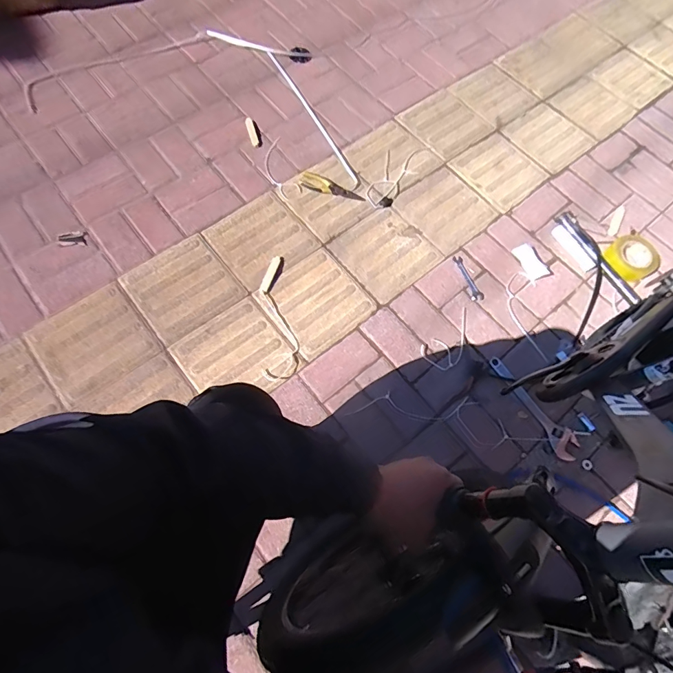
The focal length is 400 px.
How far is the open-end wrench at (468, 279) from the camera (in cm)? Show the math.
Edge pixels: (453, 256), (480, 301)
Physical size parallel to the image plane ≈ 14.5 cm
Size in the image = √((480 − 453)² + (301 − 256)²) = 52 px
Distance from the camera = focal length × physical size / size in the image = 400 × 14.5 / 52 = 111.5 cm
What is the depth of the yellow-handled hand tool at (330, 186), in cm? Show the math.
Edge pixels: (299, 178), (365, 201)
Physical size parallel to the image plane ≈ 20.8 cm
Size in the image = √((365 − 299)² + (201 − 178)²) = 70 px
Distance from the camera = focal length × physical size / size in the image = 400 × 20.8 / 70 = 118.9 cm
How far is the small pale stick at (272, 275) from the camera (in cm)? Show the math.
Edge pixels: (280, 256), (263, 294)
Physical size parallel to the image plane ≈ 11.3 cm
Size in the image = √((280 − 263)² + (294 − 256)²) = 42 px
Distance from the camera = focal length × physical size / size in the image = 400 × 11.3 / 42 = 107.6 cm
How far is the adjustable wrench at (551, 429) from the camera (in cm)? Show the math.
Edge pixels: (497, 357), (574, 461)
Physical size parallel to the image plane ≈ 31.9 cm
Size in the image = √((574 − 497)² + (461 − 357)²) = 129 px
Distance from the camera = focal length × physical size / size in the image = 400 × 31.9 / 129 = 98.9 cm
